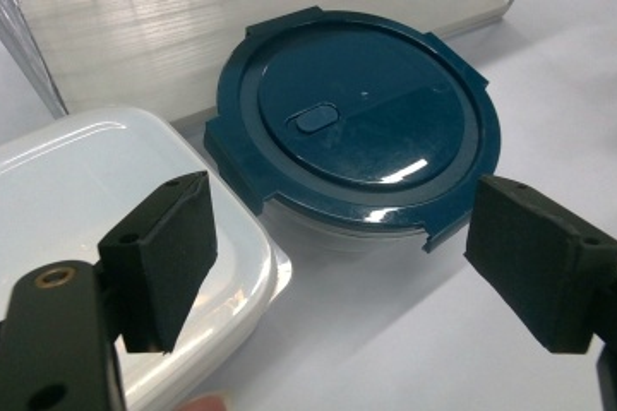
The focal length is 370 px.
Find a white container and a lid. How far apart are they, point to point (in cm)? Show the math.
White container: pixel (50, 189), depth ≈ 14.4 cm
Lid: pixel (353, 131), depth ≈ 17.5 cm
Offset in the image plane ≈ 12.5 cm
Depth offset = 17.5 − 14.4 = 3.1 cm
Straight-line distance = √(offset in the image plane² + depth offset²) = √(12.5² + 3.1²) = 12.9 cm
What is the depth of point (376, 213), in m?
0.157
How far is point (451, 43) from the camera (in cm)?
33.4
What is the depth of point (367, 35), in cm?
21.3
